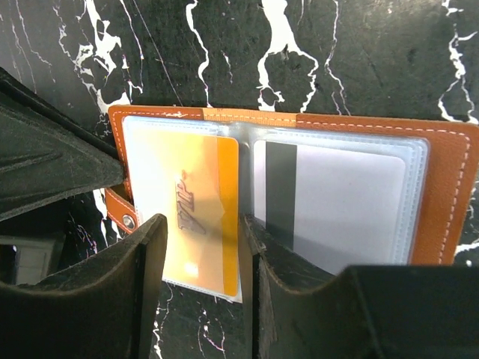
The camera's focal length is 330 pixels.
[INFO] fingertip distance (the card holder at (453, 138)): 10.0 centimetres
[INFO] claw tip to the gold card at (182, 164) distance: 2.8 centimetres
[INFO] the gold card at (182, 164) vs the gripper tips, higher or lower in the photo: higher
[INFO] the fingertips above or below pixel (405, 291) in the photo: above
